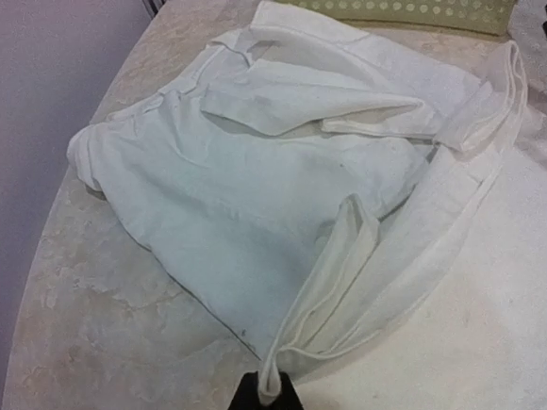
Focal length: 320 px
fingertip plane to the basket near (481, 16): 252 mm.
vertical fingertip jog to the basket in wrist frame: Up 186 mm.
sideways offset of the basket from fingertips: Right 233 mm.
